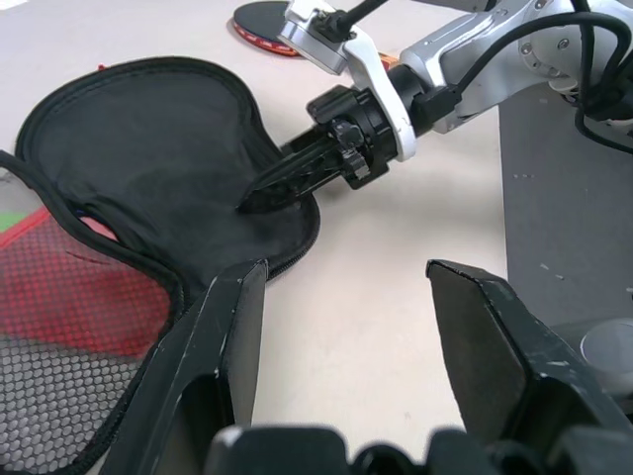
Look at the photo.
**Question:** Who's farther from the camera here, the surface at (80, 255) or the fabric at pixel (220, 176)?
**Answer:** The fabric at pixel (220, 176)

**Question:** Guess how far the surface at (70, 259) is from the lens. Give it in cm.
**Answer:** 22.8 centimetres

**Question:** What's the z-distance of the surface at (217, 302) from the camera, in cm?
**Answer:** 7.2 centimetres

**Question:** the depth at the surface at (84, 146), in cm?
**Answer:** 29.6 centimetres

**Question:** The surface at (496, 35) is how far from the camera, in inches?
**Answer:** 9.1 inches

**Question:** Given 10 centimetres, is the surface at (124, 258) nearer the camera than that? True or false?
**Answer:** False

